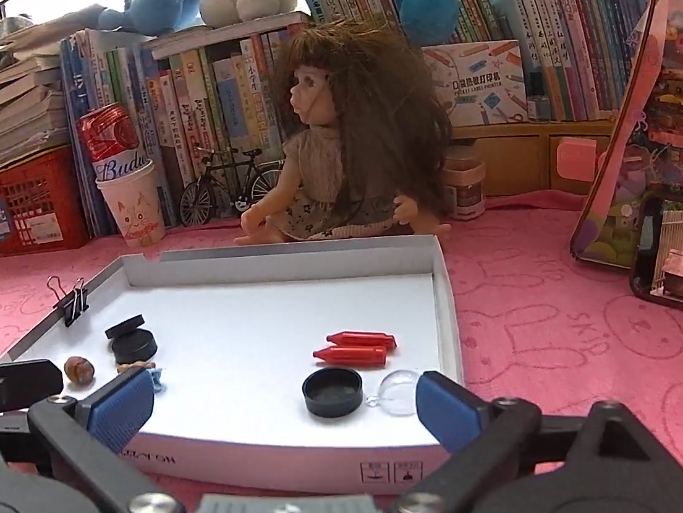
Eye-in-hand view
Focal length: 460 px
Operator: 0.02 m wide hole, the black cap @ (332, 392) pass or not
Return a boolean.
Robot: false
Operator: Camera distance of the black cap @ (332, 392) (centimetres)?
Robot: About 24.8 cm.
